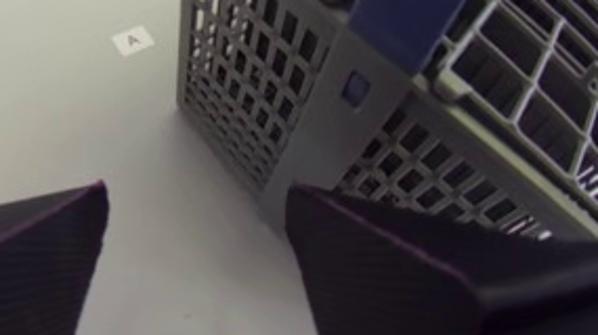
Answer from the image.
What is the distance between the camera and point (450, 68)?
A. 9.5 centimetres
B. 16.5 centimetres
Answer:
A
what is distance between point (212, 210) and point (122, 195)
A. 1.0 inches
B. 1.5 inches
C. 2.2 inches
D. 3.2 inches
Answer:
B
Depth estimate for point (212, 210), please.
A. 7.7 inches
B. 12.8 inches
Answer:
A
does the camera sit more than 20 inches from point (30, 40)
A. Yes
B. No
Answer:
B
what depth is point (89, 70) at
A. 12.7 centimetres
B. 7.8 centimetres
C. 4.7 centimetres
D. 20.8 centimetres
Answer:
D
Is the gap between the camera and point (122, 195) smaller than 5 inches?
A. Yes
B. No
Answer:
B
